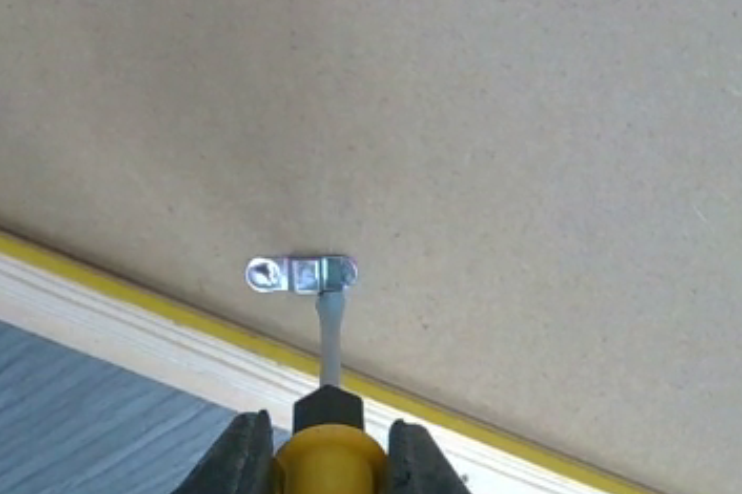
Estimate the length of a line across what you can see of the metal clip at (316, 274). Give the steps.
Physical span ≈ 2.5 cm
Edge pixels: (244, 274), (356, 274)
Span in pixels = 356 - 244 = 112 px
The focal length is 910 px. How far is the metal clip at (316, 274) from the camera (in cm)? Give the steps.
Depth = focal length × physical span / span in pixels = 910 × 2.5 / 112 = 20.3 cm
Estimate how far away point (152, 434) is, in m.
0.226
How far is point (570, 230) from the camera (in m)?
0.197
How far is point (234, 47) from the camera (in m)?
0.183
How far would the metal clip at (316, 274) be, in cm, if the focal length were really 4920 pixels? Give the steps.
Depth = focal length × physical span / span in pixels = 4920 × 2.5 / 112 = 109.8 cm
